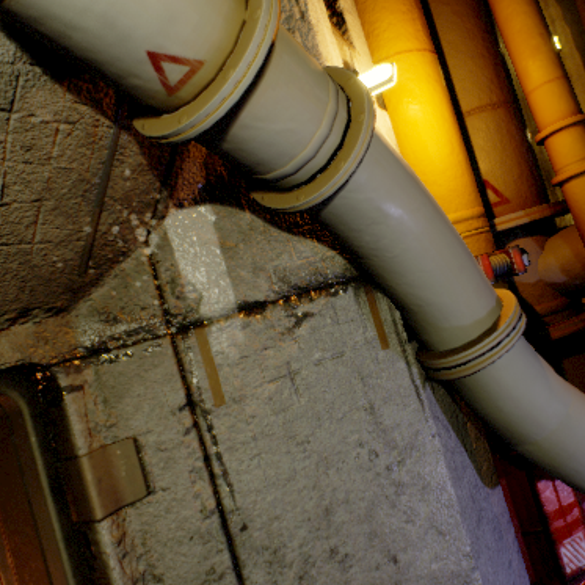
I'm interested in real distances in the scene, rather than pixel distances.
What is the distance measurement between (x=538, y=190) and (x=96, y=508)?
3.02 meters

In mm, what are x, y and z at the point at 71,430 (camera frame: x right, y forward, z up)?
(-623, 1580, -392)

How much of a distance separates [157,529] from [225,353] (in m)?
0.56

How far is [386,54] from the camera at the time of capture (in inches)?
102

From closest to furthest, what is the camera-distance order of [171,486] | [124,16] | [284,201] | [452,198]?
1. [124,16]
2. [284,201]
3. [171,486]
4. [452,198]

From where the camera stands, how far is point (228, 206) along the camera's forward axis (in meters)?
1.83

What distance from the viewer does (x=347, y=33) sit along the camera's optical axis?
93.9 inches

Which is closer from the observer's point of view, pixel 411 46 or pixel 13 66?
pixel 13 66

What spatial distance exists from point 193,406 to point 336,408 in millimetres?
503

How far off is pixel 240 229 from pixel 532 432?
1.36 m

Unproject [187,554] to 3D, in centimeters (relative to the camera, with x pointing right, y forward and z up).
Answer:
(-31, 167, -81)

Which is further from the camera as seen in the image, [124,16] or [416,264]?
[416,264]

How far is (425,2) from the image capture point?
3.20 m

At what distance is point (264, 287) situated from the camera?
1835 millimetres

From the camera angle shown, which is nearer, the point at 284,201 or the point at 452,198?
the point at 284,201

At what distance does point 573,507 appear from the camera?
2458mm

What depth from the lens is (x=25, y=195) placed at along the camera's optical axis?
4.42ft

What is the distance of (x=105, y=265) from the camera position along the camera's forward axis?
1.66 metres

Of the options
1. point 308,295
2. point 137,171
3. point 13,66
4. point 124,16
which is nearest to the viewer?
point 124,16

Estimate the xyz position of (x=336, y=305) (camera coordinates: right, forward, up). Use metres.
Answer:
(0.18, 1.91, -0.04)

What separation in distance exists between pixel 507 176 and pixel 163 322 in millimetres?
2455

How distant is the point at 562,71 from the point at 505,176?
73cm

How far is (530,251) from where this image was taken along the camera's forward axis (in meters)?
3.10
